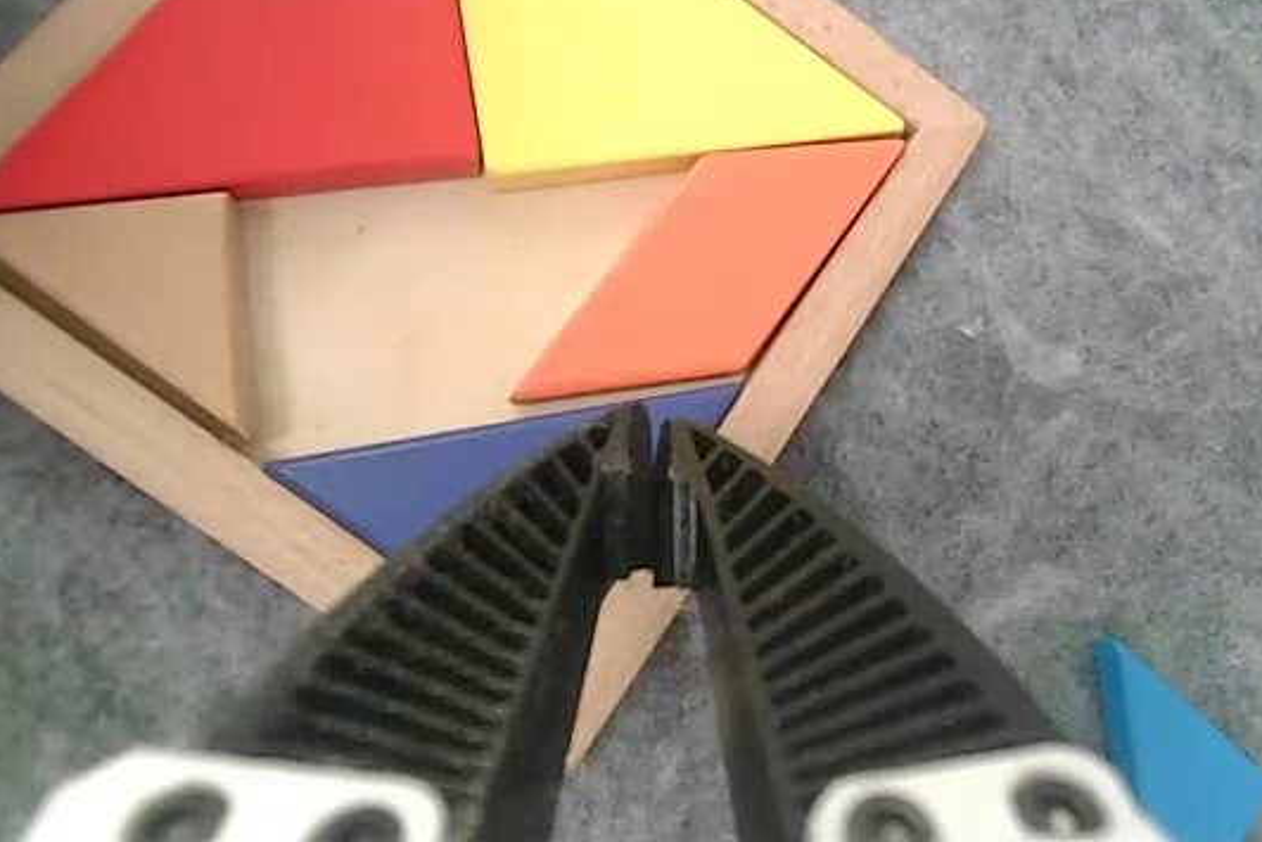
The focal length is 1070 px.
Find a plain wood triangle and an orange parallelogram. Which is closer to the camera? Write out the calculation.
Plain wood triangle: pixel (134, 285), depth ≈ 14.6 cm
Orange parallelogram: pixel (715, 262), depth ≈ 16.6 cm
Comparison: 14.6 < 16.6
Closer: plain wood triangle
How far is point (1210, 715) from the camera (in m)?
0.179
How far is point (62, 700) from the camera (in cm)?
14.2
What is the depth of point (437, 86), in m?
0.161
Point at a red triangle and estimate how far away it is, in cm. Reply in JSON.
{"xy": [290, 15], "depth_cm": 15.8}
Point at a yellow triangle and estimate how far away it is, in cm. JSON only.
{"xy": [608, 15], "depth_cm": 17.0}
